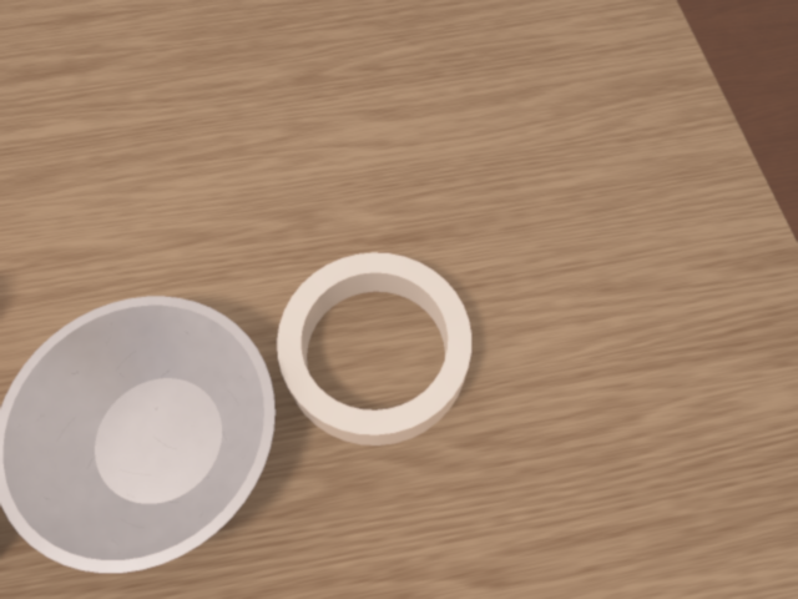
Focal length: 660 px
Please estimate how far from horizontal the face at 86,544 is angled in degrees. Approx. 53°.
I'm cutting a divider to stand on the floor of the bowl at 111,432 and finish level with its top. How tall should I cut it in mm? Approx. 33 mm.
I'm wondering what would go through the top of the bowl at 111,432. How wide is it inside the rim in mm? Approx. 120 mm.
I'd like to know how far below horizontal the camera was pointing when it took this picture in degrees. Approx. 66°.
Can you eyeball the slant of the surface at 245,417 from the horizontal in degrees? Approx. 49°.
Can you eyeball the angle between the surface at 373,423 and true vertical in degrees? Approx. 90°.
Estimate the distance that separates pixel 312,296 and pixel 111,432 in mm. Approx. 124 mm.
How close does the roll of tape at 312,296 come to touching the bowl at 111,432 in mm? Approx. 12 mm.
